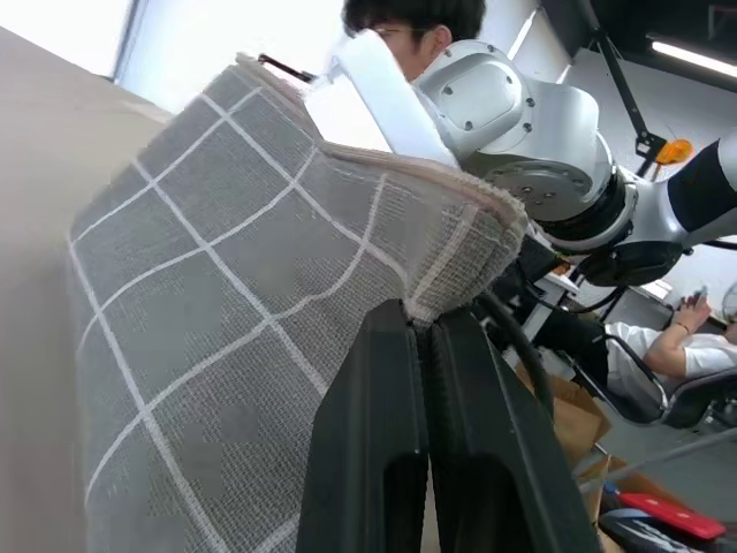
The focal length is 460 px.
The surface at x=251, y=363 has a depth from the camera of 11.9 cm.
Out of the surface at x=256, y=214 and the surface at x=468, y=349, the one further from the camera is the surface at x=256, y=214.
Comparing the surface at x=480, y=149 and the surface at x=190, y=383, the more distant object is the surface at x=480, y=149.
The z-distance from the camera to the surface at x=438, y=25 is 84.3 cm.
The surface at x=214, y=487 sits 10.1 cm from the camera.
